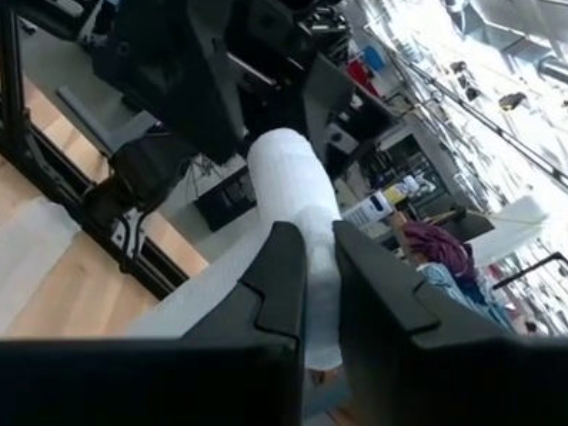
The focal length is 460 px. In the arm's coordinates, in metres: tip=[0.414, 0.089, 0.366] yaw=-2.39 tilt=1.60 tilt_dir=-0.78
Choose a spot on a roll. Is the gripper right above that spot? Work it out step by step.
Roll: at (287, 184)
Where the gripper would land: below the image
Gap right in the image ≈ -0.010 m
Gap up in the image ≈ 0.015 m
Image right, in the arm's axes = (cos(yaw), sin(yaw)) = (cos(-2.39), sin(-2.39)) = (-0.731, -0.683)
Image up, in the arm's axes = (-sin(yaw), cos(yaw)) = (0.683, -0.731)
Move = gap right * image right + gap up * image up = -0.010 * (-0.731, -0.683) + 0.015 * (0.683, -0.731) = (0.018, -0.004) m
New position = tip + move = (0.414, 0.089) + (0.018, -0.004) = (0.432, 0.085) m
Distance to move = sqrt(0.018^2 + (-0.004)^2) = 0.018 m
Lined up (within 0.02 m)? 0.018 < 0.02, so yes
